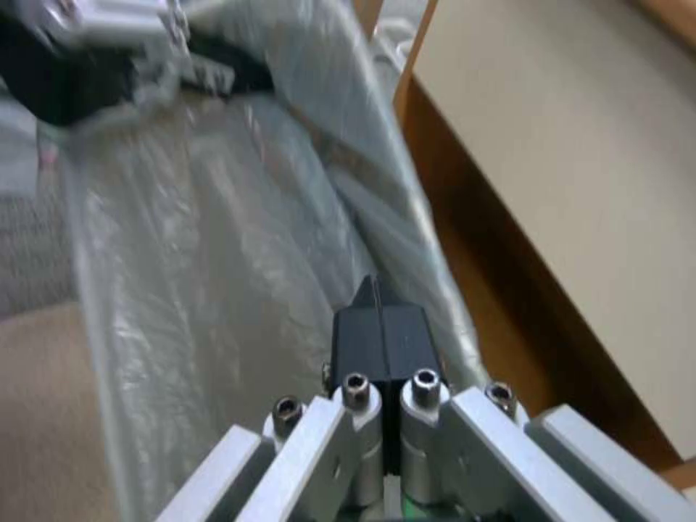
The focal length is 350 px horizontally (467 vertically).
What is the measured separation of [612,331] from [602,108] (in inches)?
5.48

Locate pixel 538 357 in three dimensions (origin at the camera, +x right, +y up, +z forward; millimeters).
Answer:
(302, -113, 563)

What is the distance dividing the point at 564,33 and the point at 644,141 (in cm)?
8.8

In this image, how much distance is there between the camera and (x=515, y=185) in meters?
0.344

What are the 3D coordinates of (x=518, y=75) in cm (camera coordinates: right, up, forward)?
(15.4, 12.8, 32.0)

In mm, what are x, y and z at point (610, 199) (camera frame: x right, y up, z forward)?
(209, 38, 280)

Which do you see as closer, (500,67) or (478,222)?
(500,67)

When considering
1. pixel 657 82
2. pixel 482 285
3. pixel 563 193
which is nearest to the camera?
pixel 657 82

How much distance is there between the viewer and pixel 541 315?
23.97 inches

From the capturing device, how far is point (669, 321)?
0.869ft

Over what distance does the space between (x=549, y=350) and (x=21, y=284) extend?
73.2 centimetres

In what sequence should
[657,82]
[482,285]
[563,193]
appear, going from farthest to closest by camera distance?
[482,285], [563,193], [657,82]

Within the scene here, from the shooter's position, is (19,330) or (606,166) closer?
(606,166)

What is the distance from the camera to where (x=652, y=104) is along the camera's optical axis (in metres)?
0.246

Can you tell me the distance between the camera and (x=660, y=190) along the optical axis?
0.253 metres

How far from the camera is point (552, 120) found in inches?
11.96

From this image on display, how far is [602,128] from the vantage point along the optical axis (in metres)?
0.274

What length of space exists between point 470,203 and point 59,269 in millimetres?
651

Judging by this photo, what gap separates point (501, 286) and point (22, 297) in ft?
2.192

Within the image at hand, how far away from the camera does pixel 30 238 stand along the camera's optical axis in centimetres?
42.8

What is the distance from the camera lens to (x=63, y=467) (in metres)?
0.344

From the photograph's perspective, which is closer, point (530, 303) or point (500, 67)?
point (500, 67)

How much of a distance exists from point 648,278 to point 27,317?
1.970ft
